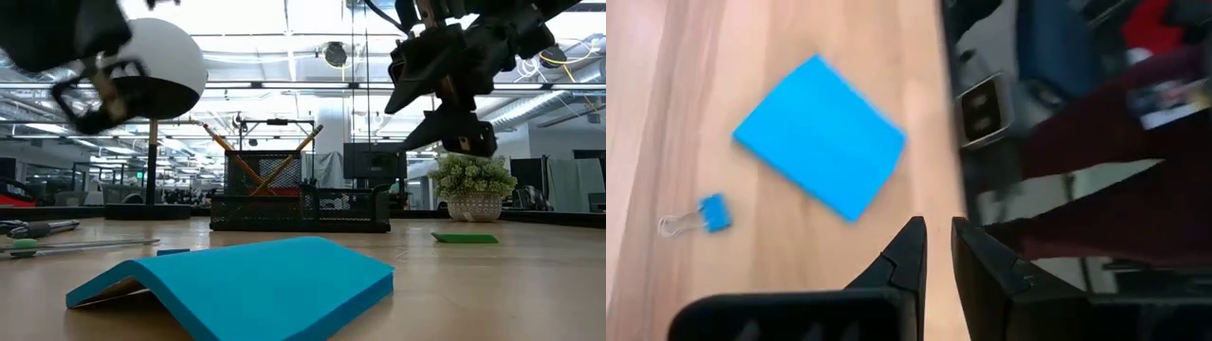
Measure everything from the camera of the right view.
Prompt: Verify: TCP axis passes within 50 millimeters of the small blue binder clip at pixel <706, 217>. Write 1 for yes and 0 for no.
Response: 0

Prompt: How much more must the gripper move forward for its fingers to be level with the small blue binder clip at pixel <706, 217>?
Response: 2.4 centimeters along the approach axis.

